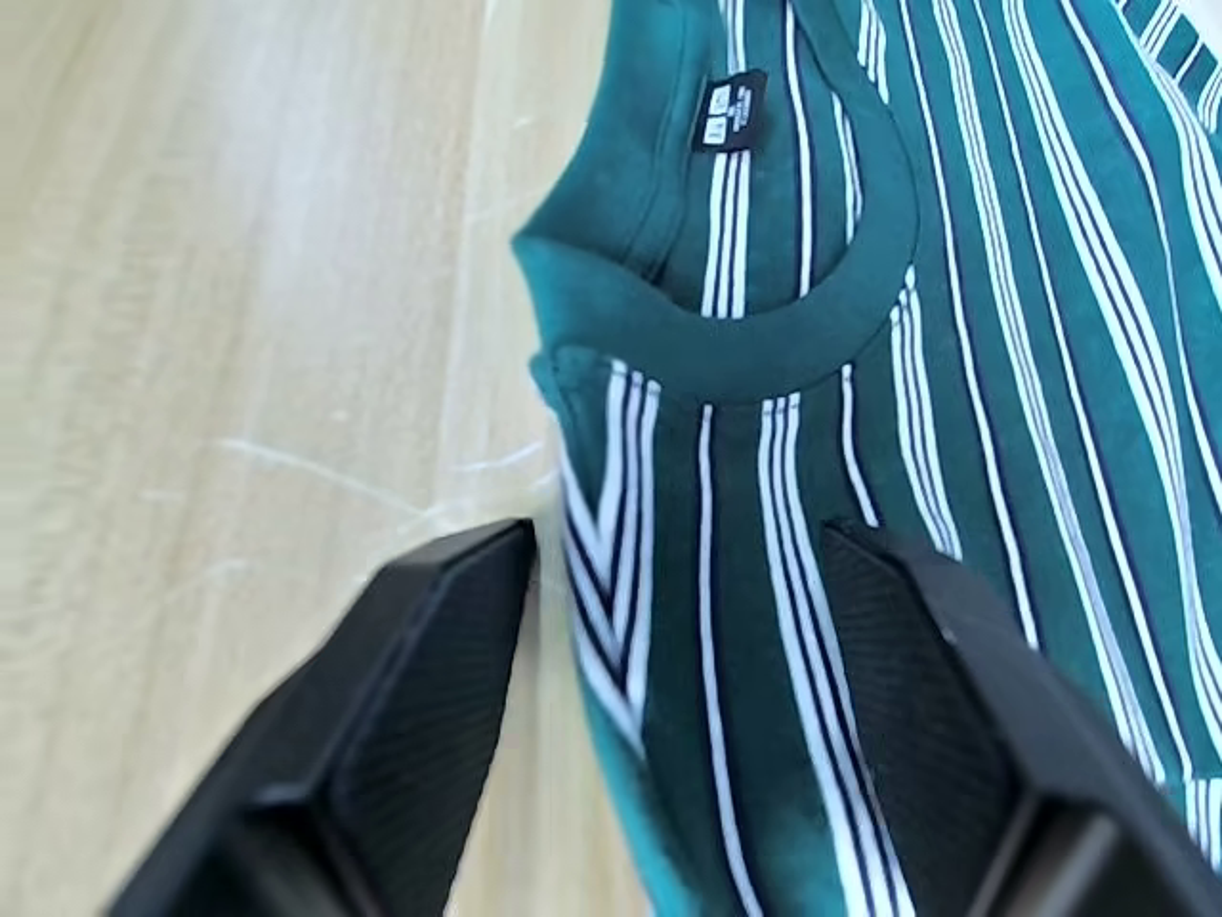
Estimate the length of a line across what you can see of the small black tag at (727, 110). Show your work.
Actual size ≈ 1.6 cm
Edge pixels: (701, 107), (760, 115)
Size in the image = √((760 - 701)² + (115 - 107)²) = 60 px
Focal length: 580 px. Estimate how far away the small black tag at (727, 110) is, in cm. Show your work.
Distance from the camera = focal length × actual size / size in the image = 580 × 1.6 / 60 = 15.5 cm
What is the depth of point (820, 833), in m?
0.090
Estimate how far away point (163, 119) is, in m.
0.112
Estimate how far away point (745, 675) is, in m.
0.097
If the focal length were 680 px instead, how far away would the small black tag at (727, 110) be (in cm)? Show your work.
Distance from the camera = focal length × actual size / size in the image = 680 × 1.6 / 60 = 18.1 cm
